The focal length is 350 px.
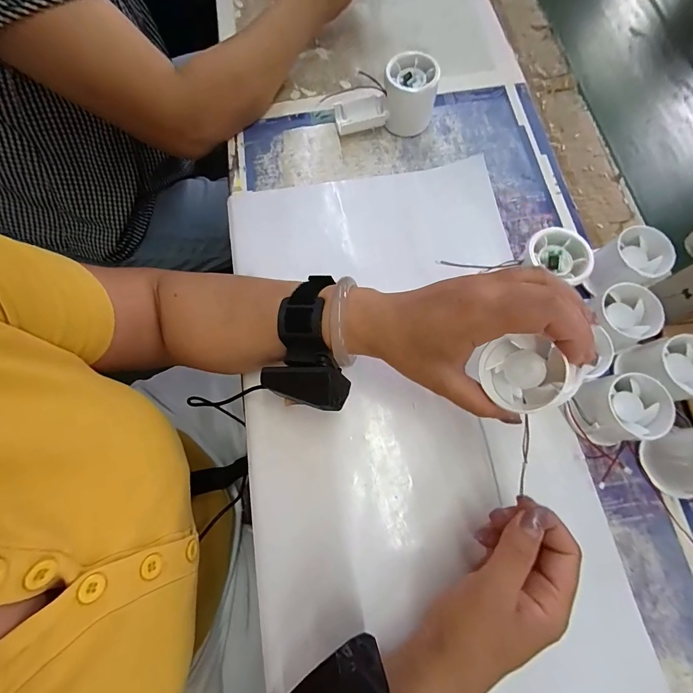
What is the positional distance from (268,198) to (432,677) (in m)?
0.433

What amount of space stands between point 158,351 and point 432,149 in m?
0.371

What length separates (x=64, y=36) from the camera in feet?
0.966

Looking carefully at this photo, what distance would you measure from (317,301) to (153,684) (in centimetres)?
24.5

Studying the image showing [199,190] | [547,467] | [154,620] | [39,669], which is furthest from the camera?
[199,190]

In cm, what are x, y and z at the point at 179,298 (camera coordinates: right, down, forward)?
(-14.1, -4.0, 29.2)

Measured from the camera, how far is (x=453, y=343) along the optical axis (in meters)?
0.210

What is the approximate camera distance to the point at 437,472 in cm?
30.1

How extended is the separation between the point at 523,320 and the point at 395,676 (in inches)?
9.34

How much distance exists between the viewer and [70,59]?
306 millimetres

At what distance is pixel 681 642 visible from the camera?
0.862 ft

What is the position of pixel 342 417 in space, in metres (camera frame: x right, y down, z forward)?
(-0.004, 0.064, 0.313)

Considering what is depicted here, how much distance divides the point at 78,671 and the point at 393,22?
68.9 centimetres

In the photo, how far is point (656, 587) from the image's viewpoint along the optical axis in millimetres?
275

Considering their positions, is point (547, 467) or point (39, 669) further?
point (547, 467)

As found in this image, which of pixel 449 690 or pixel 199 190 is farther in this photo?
pixel 199 190

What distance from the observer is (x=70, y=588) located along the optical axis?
0.174 m

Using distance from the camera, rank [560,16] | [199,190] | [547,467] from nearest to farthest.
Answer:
[547,467] → [199,190] → [560,16]

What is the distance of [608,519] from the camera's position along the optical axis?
0.292m

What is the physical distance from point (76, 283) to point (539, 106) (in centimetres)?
52.5

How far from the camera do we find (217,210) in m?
0.580

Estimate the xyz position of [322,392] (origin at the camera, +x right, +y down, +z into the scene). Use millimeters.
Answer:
(-18, 34, 254)

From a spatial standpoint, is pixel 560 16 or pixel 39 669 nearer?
pixel 39 669
